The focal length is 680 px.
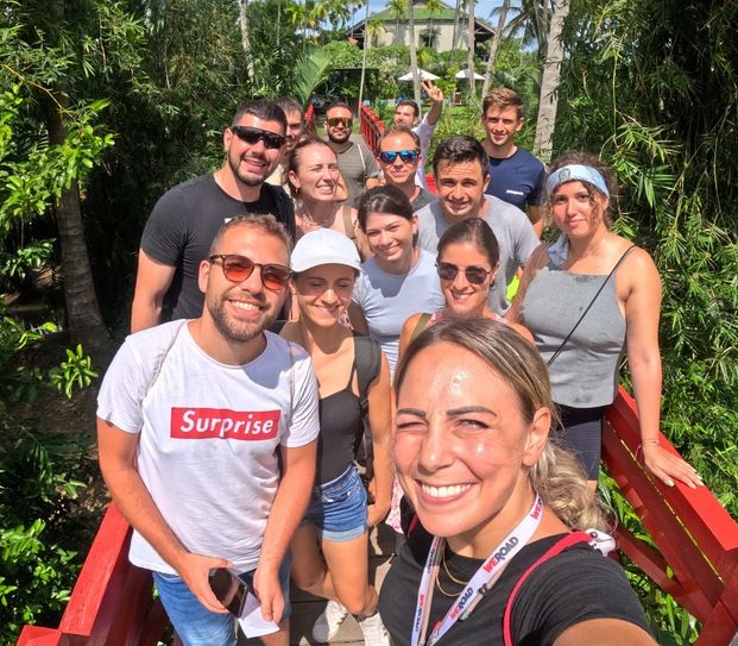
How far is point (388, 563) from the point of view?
3.54 m

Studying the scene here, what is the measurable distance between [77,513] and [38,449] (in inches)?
48.1

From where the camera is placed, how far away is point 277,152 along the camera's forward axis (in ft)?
10.6

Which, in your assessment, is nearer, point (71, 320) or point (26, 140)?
point (26, 140)

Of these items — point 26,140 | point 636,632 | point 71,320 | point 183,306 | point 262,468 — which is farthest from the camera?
point 71,320

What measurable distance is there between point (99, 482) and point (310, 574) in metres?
3.75

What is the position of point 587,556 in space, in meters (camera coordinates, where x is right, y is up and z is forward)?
(0.43, -0.45, 1.32)

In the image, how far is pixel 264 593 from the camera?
2308 millimetres

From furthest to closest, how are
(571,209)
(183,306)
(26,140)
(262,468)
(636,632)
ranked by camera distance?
(26,140), (183,306), (571,209), (262,468), (636,632)

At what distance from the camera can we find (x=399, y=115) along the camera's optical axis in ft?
20.4

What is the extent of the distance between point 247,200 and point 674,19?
2463mm

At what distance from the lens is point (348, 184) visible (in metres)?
5.84

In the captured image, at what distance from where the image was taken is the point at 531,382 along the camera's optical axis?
145 cm

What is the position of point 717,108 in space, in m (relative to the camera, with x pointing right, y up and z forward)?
(1.90, 1.16, 3.54)

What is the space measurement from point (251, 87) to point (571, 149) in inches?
333

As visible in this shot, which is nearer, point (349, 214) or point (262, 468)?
point (262, 468)

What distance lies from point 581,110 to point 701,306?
133 cm

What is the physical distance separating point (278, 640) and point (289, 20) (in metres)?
31.8

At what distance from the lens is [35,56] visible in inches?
175

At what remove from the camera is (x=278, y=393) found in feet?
6.90

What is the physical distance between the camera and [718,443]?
411cm

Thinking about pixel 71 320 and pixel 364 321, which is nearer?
pixel 364 321

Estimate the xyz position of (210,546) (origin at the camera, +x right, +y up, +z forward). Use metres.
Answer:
(-0.50, -0.71, 2.25)
